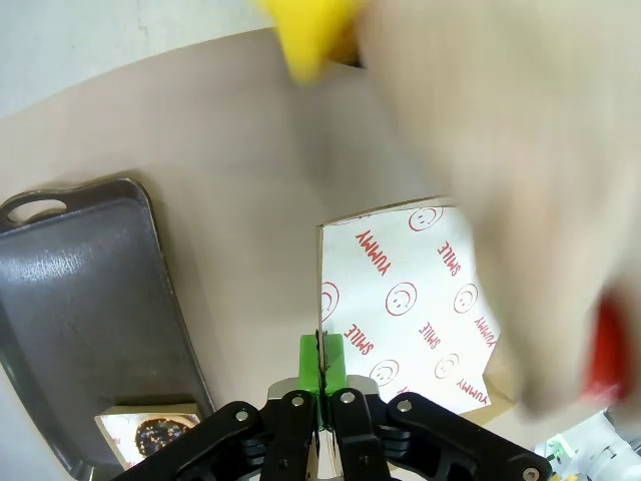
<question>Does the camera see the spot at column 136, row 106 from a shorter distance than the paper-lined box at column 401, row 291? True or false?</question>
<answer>false</answer>
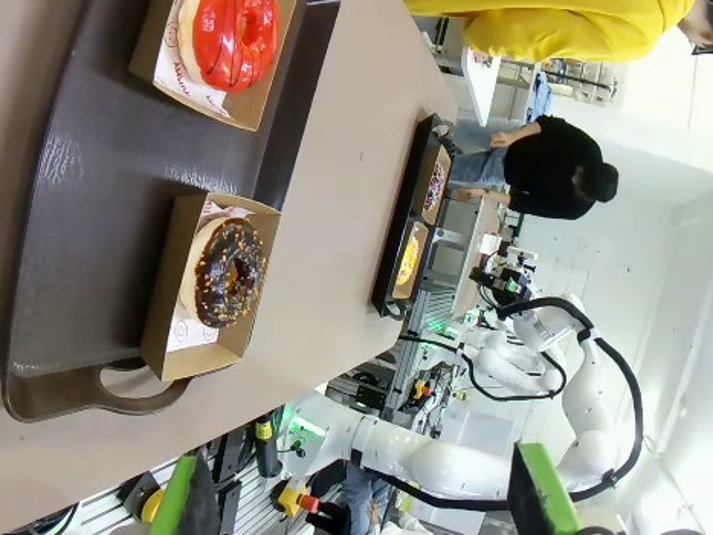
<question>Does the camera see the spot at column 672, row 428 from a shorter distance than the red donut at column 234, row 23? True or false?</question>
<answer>false</answer>
